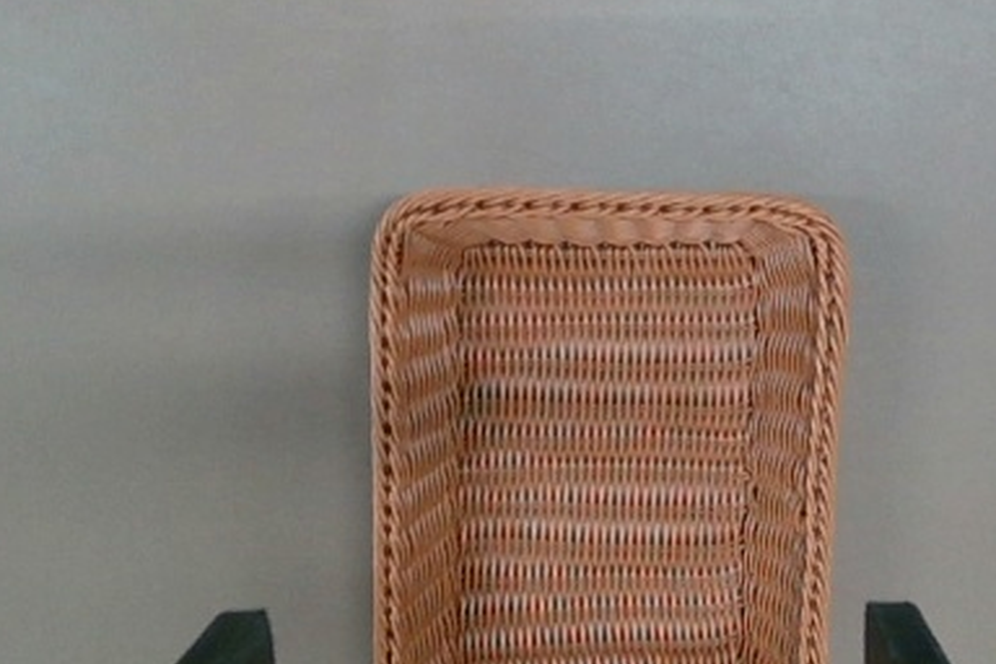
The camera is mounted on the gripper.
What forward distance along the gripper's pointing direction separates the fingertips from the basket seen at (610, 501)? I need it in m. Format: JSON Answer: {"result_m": 0.410}
